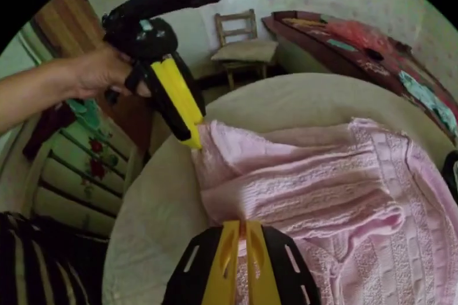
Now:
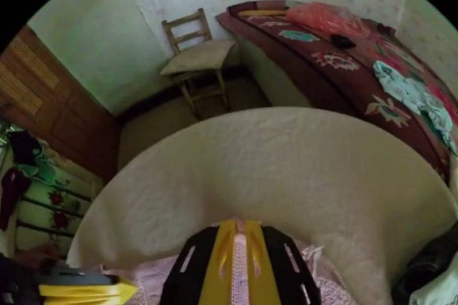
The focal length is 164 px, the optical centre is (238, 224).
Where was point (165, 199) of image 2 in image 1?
[308, 100]
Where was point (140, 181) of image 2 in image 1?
[278, 90]
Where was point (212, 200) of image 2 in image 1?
[343, 107]
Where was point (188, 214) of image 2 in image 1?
[330, 110]
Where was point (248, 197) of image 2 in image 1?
[362, 110]
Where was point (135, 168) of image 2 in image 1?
[268, 83]
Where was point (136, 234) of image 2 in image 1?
[286, 114]
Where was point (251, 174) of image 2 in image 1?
[359, 102]
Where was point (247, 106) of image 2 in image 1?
hidden
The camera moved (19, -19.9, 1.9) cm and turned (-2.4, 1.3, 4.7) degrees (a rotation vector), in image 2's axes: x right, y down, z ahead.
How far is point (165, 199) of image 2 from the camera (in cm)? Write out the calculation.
Match in image 1: (308, 100)
Lens distortion: too large to triangulate
Estimated depth ≈ 19.4 cm
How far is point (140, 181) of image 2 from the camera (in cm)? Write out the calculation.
Match in image 1: (278, 90)
Lens distortion: too large to triangulate
Estimated depth ≈ 20.9 cm
